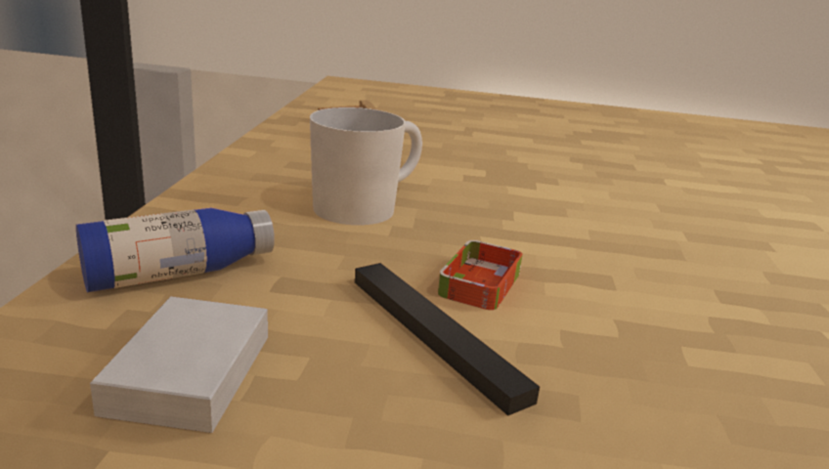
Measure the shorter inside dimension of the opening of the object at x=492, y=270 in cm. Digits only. 3.8
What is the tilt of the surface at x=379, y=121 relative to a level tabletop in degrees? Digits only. 88
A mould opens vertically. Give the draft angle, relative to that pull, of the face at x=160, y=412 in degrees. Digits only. 0
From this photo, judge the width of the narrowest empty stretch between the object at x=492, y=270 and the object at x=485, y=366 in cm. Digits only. 2.2
